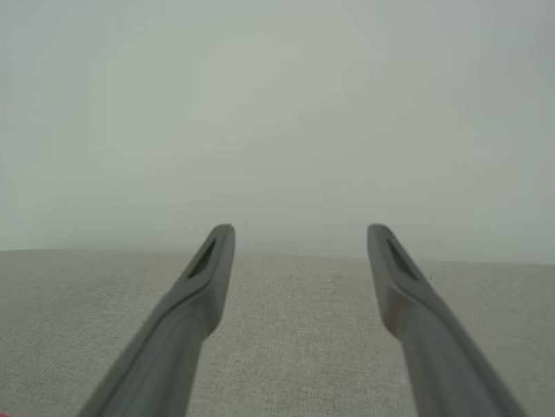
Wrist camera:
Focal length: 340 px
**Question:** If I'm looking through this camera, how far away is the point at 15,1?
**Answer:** 61.7 cm.

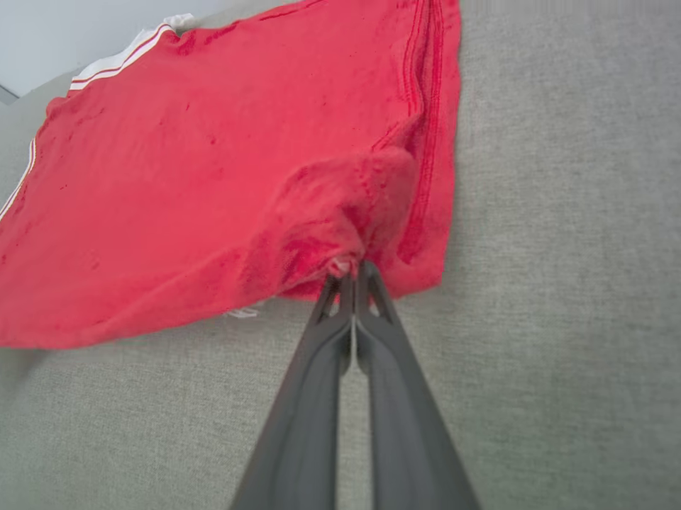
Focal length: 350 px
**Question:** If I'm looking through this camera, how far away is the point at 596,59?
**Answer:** 17.4 cm.

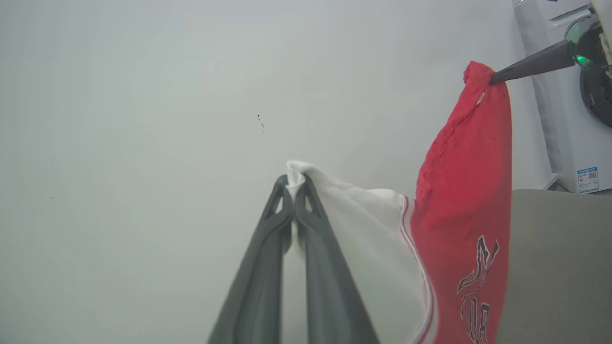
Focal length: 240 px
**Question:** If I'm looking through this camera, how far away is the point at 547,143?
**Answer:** 98.0 cm.

